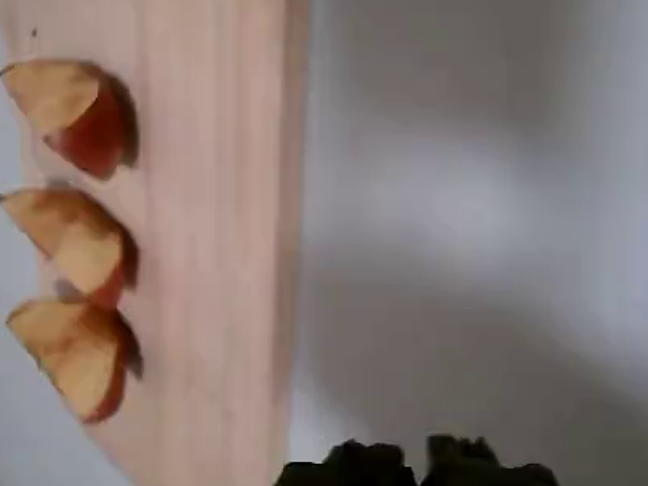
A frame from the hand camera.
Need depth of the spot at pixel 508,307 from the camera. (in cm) 12.5
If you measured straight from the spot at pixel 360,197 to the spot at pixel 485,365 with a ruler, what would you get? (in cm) 5.0
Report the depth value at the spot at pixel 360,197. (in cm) 13.9
